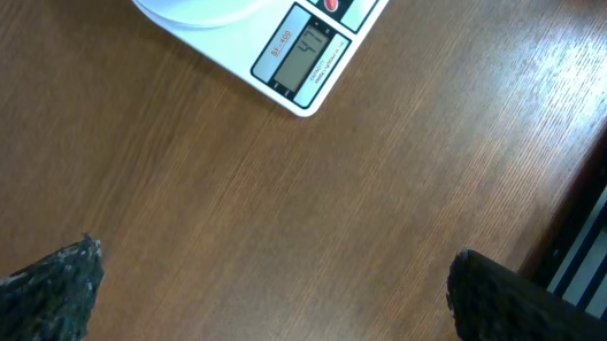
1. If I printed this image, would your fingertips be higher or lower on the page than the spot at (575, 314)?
higher
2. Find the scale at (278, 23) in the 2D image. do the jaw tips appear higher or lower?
lower
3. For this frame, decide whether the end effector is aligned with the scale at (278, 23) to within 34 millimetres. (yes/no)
yes
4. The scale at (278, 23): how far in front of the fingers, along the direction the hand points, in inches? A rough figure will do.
9 inches
